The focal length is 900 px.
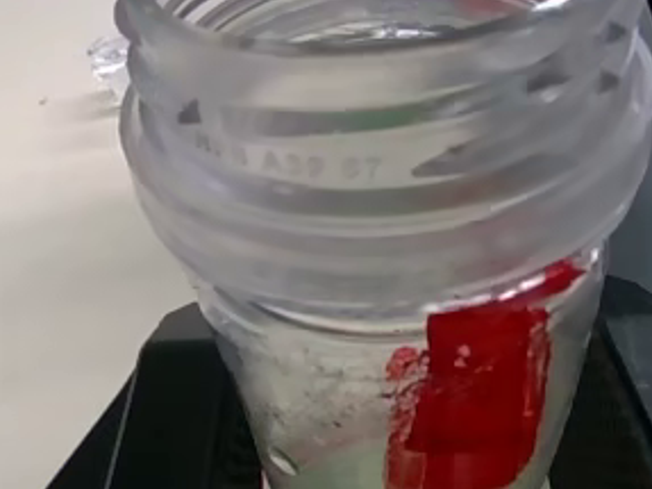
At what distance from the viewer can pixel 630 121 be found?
0.197 feet

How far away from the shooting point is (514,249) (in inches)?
2.27

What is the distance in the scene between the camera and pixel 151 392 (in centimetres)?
6.9

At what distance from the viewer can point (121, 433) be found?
0.216ft

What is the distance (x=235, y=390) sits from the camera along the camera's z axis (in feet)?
0.234

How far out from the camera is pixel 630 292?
76 millimetres

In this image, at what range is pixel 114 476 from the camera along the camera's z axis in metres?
0.063

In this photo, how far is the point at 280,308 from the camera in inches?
2.37
